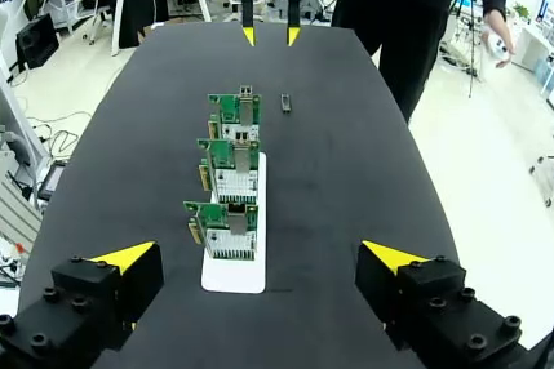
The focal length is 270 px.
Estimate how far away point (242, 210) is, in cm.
21.9
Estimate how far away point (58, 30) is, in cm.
286.2
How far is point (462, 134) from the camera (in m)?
1.666
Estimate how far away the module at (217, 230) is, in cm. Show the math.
Physical span ≈ 6.1 cm
Endpoints: (190, 229), (256, 232)
Span in pixels = √((256 - 190)² + (232 - 229)²) = 66 px
Distance from the camera = focal length · physical span / span in pixels = 270 · 6.1 / 66 = 25.0 cm
